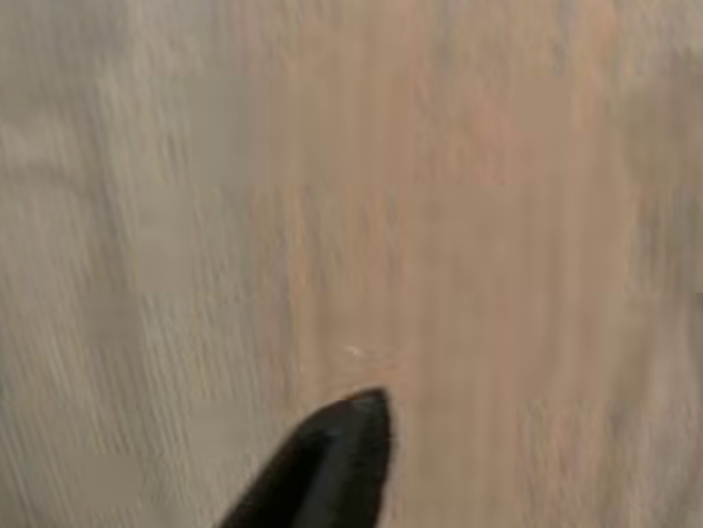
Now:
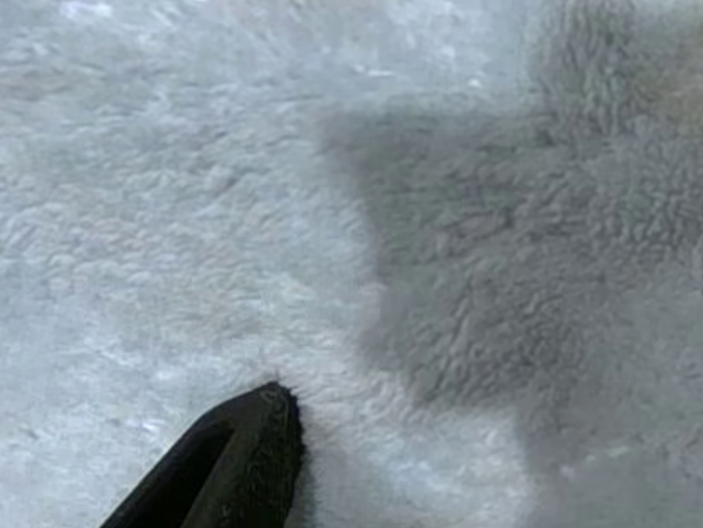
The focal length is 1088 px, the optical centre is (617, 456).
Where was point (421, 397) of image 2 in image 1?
out of view
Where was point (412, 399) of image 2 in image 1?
out of view
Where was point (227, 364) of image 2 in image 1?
out of view
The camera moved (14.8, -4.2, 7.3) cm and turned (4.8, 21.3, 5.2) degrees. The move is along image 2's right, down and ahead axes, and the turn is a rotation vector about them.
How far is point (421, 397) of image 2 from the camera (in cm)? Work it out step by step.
Match in image 1: out of view, so can't triangulate
Estimated depth ≈ 12.7 cm
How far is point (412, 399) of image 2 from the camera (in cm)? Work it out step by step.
Match in image 1: out of view, so can't triangulate
Estimated depth ≈ 12.7 cm
